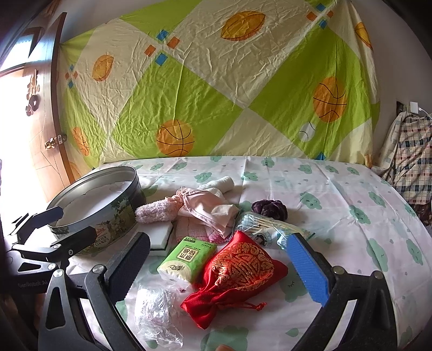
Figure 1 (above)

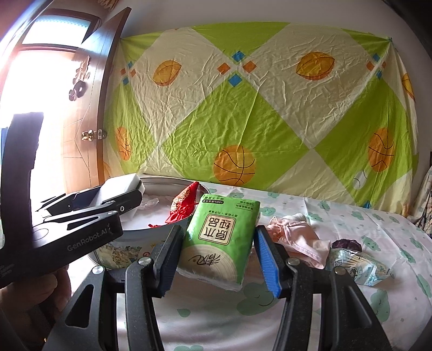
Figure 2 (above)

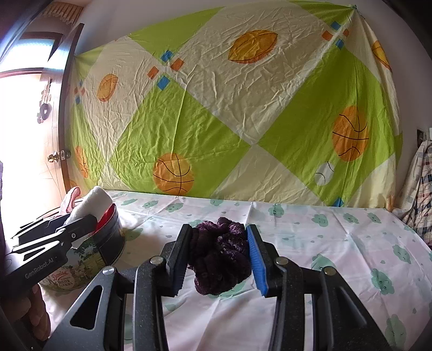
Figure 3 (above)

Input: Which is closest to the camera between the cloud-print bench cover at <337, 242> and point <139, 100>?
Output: the cloud-print bench cover at <337, 242>
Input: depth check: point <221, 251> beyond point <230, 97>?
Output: no
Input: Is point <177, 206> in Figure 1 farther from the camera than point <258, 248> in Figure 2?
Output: yes
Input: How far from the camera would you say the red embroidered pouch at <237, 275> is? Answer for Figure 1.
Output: approximately 5.9 inches
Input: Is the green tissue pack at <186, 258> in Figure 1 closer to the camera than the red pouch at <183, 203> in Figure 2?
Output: yes
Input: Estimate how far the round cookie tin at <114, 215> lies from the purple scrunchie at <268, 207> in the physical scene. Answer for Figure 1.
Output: approximately 10.0 inches
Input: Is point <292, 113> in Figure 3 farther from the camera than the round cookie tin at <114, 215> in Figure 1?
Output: yes
